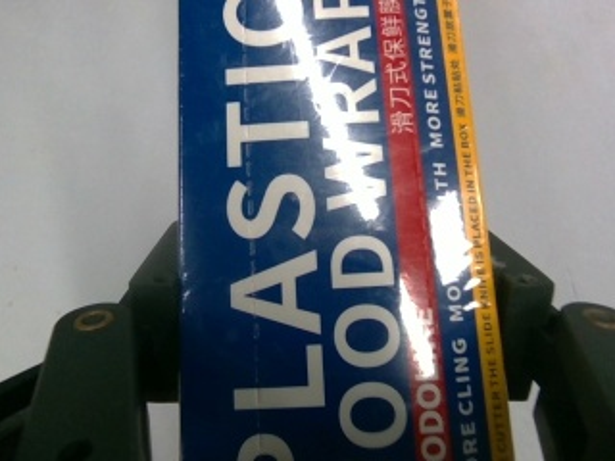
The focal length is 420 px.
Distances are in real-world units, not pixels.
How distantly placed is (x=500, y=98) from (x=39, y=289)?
0.195 meters

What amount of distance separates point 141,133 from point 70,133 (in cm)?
3.0

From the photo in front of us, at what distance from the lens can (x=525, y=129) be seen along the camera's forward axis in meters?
0.166

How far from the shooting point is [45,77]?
0.563 feet

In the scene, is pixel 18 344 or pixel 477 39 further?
pixel 477 39

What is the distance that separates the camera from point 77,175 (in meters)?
0.164

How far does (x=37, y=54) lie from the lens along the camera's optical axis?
0.569 feet

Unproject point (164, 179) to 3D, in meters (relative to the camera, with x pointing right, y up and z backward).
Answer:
(-0.056, 0.020, -0.163)

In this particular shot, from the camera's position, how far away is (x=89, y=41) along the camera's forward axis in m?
0.174

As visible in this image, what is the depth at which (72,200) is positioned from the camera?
162 millimetres

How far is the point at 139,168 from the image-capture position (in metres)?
0.164

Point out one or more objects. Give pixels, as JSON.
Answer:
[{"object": "box", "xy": [325, 231]}]

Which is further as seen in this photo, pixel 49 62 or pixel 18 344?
pixel 49 62

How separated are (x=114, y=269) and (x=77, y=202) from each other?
31 millimetres

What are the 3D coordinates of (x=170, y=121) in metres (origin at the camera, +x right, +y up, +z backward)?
(-0.056, 0.044, -0.167)

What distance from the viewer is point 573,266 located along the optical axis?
0.514 feet
